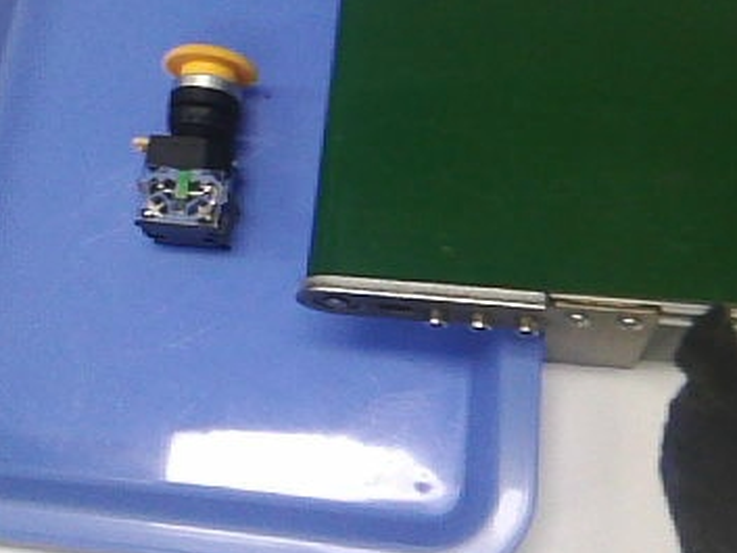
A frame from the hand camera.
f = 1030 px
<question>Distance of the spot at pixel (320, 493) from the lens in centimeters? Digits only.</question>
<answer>37.2</answer>
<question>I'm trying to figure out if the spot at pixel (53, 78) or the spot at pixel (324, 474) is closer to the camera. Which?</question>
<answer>spot at pixel (324, 474)</answer>
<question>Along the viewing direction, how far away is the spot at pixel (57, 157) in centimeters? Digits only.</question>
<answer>42.4</answer>
